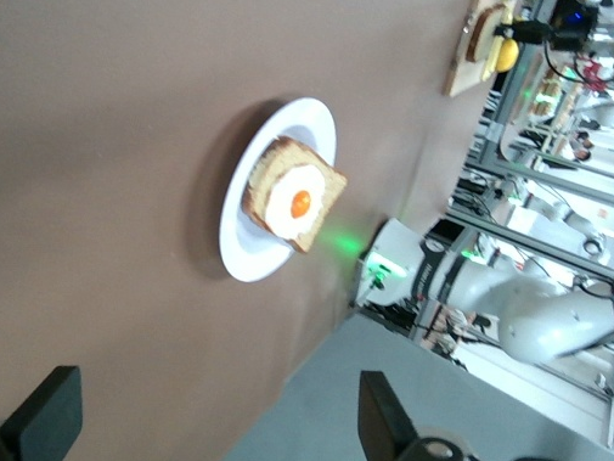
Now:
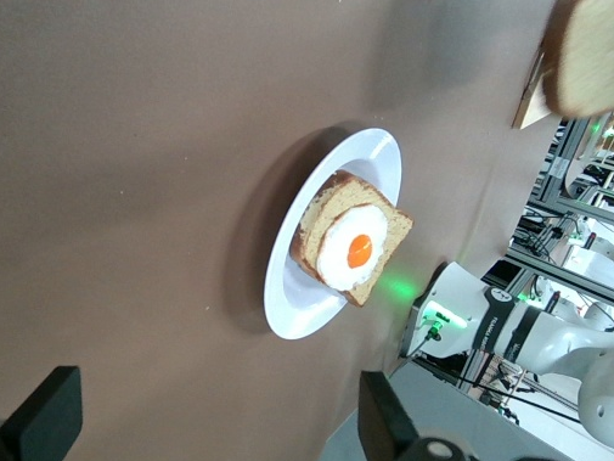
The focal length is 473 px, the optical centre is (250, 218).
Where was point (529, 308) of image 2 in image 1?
[460, 257]
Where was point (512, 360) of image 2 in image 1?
[445, 302]
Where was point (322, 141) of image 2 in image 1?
[264, 110]
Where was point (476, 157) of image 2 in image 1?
[409, 123]
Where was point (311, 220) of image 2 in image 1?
[258, 178]
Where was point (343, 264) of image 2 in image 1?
[287, 215]
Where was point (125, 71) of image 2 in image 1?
[100, 57]
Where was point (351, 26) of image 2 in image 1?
[285, 12]
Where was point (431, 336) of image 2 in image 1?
[375, 285]
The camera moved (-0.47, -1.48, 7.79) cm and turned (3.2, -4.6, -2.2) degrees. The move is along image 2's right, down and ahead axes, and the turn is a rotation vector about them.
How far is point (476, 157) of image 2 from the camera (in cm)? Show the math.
In image 1: (409, 123)
Lens distortion: small
Corrected for the turn = (409, 123) rotated by (-3.2, 4.6, 2.2) degrees = (454, 155)
Shift in x = 454 − 476 = -22 px
Pixels from centre = 454 − 250 = 204 px
Depth = (focal length × move right − pixels from centre × move ahead) ÷ shift = (473 × (-0.47) − 204 × 7.79) ÷ (-22) = (-222.31 − 1589.16) ÷ (-22) = -1811.47 ÷ (-22) = 82.3 cm
